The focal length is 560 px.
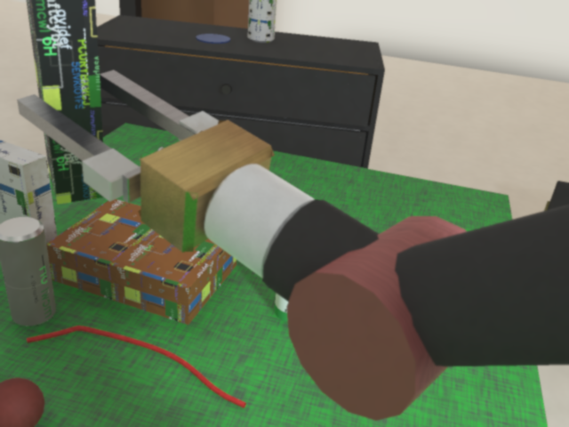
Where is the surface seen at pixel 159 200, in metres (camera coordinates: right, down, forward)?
(-0.076, -0.008, 0.346)

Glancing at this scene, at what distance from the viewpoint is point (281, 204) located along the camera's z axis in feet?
1.062

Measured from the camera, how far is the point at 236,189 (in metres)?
0.332

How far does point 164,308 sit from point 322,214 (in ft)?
1.562

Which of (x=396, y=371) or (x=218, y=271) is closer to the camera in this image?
(x=396, y=371)

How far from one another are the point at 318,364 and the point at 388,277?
0.068m

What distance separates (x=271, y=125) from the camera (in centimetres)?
151.9

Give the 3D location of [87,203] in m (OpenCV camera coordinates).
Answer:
(-0.345, -0.018, 0.989)

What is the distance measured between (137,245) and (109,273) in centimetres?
5.6

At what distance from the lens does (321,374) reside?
0.304 m

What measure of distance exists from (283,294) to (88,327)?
1.542 feet

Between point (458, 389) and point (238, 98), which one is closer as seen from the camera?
point (458, 389)

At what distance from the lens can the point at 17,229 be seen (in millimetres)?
659

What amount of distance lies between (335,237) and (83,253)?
53.9cm

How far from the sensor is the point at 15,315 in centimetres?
70.2

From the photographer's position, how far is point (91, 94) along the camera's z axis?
41.9 centimetres

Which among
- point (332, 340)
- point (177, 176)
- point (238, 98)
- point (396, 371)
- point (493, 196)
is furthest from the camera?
point (238, 98)

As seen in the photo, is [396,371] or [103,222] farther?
[103,222]

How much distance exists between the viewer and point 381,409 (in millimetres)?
279

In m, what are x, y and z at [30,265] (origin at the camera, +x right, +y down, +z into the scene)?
(-0.300, 0.061, 0.667)

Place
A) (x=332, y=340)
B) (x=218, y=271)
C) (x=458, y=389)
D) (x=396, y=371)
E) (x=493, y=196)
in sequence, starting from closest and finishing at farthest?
(x=396, y=371) < (x=332, y=340) < (x=458, y=389) < (x=218, y=271) < (x=493, y=196)

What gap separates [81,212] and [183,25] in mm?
910

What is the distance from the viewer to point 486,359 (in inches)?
9.50
